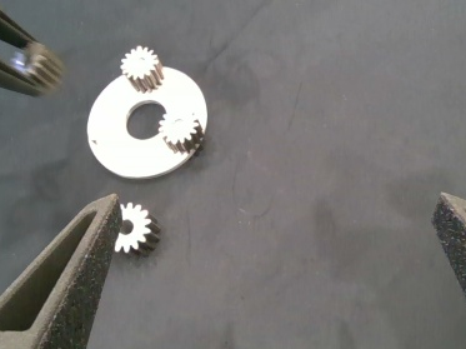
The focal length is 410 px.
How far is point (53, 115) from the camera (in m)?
0.485
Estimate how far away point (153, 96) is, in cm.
46.4
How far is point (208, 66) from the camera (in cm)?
47.3
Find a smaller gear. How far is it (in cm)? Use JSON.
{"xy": [139, 235], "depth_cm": 39.8}
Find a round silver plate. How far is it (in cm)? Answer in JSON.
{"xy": [139, 158], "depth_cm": 44.4}
